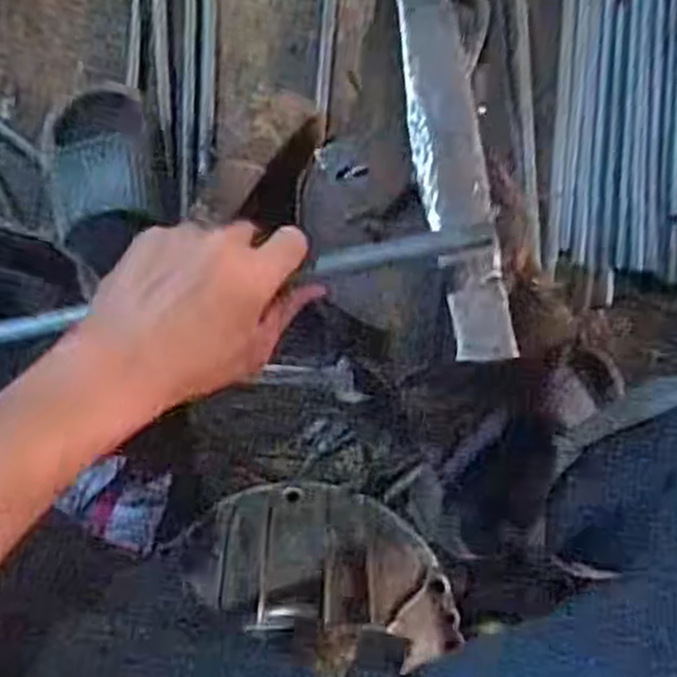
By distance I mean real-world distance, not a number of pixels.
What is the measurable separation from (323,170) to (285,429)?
0.951 ft

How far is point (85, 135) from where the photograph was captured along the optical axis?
30.34 inches

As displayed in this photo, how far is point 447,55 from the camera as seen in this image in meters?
0.524

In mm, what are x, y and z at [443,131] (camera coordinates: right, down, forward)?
(67, -131, 519)

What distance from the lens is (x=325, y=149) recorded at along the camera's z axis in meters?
0.683

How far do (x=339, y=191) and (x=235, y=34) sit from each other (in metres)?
0.282

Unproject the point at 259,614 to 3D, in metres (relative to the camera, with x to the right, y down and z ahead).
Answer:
(-0.065, 0.226, 0.681)

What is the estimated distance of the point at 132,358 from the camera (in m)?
0.388

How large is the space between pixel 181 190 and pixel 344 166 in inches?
8.43

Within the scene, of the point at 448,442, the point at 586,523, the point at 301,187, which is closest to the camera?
the point at 586,523

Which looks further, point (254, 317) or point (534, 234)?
point (534, 234)

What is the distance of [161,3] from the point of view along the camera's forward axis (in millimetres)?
838

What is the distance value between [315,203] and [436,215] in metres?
0.197

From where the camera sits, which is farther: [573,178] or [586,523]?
[573,178]

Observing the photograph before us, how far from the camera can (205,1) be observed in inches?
33.60

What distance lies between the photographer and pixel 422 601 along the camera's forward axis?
29.44 inches

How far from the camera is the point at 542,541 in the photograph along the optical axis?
65.0 centimetres

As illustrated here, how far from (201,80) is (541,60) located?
1.198 ft

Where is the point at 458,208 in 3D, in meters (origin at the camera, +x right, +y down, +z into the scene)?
(0.075, -0.082, 0.516)

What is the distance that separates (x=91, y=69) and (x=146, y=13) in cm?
7.9

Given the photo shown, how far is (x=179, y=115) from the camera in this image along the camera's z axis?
2.753ft

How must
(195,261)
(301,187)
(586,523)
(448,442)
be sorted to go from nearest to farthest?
(195,261) → (586,523) → (301,187) → (448,442)

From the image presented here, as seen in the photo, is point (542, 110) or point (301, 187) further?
point (542, 110)
